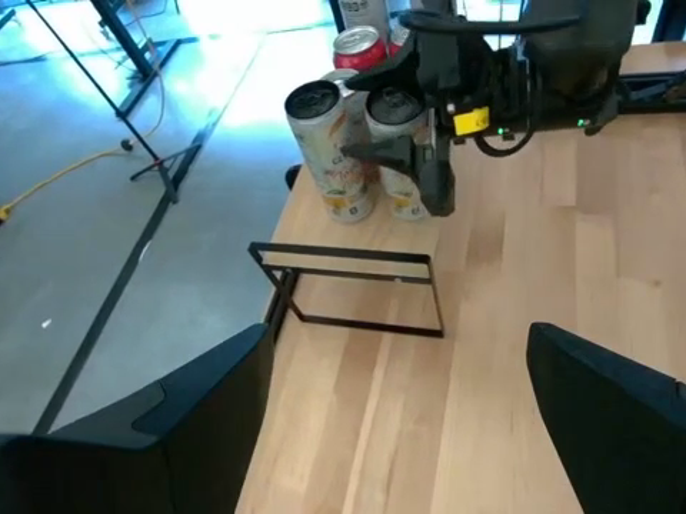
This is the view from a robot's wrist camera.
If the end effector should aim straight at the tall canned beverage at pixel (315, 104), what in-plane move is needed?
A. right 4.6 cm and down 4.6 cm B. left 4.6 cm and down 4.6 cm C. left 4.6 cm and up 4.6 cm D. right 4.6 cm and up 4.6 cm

C.

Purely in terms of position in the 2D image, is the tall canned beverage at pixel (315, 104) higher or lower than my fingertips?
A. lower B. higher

B.

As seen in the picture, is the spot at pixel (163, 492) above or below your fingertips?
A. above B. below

B.

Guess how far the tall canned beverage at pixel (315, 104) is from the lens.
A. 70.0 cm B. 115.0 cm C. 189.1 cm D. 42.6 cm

D.

